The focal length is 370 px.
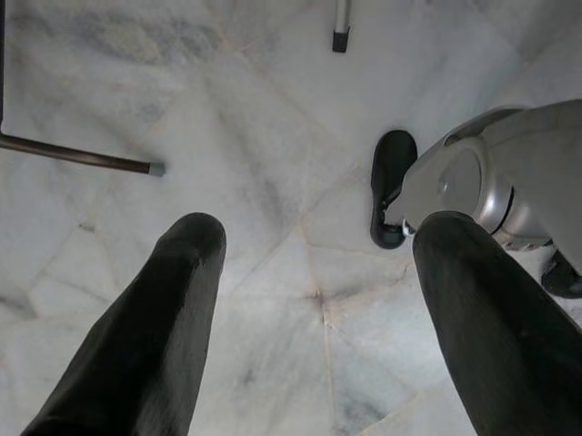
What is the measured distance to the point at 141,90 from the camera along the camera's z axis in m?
0.636

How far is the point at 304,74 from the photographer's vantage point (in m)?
0.600

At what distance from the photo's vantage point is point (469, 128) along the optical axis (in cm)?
28.3

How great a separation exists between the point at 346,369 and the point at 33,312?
2.111 feet

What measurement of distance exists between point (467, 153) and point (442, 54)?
397mm

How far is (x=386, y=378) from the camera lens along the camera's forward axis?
2.174 ft

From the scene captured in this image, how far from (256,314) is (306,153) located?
31.0 centimetres

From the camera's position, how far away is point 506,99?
0.578 meters

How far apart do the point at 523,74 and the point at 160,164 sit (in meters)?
0.625

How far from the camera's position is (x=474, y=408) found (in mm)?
75

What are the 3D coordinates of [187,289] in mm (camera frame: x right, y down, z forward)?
(-20, 14, 69)

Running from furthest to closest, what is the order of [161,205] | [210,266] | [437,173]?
[161,205]
[437,173]
[210,266]

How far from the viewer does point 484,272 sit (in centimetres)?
7.3

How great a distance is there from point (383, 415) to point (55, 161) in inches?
31.03

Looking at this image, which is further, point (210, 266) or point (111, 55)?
point (111, 55)

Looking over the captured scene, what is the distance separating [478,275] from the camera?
0.073m

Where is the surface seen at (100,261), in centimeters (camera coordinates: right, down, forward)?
(-37.5, 8.4, 70.0)

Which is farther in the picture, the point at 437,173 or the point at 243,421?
the point at 243,421

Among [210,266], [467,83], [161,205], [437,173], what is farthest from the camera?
[161,205]

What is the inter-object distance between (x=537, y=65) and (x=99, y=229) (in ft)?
2.663

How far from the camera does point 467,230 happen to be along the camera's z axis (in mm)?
87

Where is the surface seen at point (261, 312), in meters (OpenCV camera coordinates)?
(-0.058, 0.174, 0.671)
